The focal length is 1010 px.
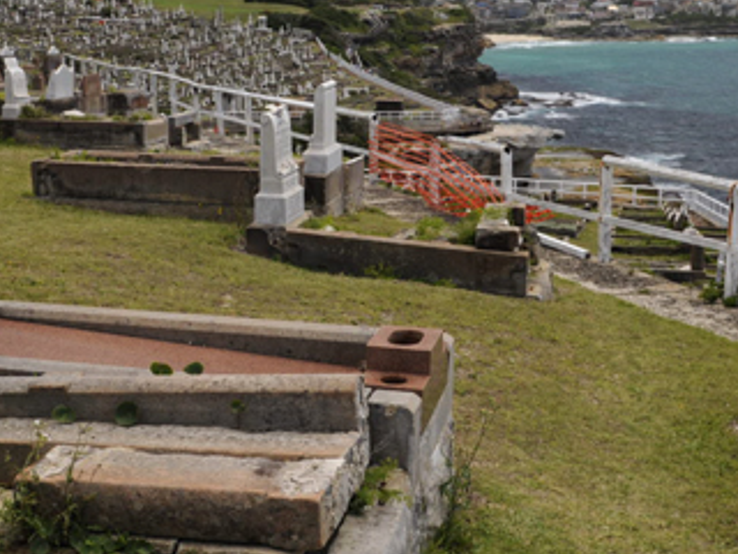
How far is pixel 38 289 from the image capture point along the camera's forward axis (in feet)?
27.0

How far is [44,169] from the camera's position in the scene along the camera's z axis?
1263 cm

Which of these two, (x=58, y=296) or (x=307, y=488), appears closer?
(x=307, y=488)

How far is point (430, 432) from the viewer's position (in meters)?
5.54

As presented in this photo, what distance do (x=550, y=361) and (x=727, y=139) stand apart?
64705 mm

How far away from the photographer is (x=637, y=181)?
3454 centimetres

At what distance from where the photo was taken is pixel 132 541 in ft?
14.1

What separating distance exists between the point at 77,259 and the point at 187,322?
3.46 metres

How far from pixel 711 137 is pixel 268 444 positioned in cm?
6988

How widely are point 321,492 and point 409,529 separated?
2.70 ft

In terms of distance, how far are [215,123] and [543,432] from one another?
1610 cm

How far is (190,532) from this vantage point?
4.26 m

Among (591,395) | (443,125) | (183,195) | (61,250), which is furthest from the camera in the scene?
(443,125)

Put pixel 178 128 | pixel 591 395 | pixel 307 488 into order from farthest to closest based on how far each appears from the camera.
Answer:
pixel 178 128
pixel 591 395
pixel 307 488

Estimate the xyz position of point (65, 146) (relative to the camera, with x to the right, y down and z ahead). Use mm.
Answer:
(-5259, -2247, 16944)

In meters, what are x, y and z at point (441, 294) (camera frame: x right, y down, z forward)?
(0.69, 0.16, 10.14)

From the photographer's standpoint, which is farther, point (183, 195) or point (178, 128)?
point (178, 128)

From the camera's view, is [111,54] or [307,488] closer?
[307,488]

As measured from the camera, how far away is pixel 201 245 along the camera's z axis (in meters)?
11.2

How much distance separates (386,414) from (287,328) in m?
1.40

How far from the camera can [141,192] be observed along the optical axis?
41.2ft

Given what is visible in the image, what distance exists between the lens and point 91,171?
1254 cm

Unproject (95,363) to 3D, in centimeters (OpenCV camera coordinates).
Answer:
(-165, 53, 602)
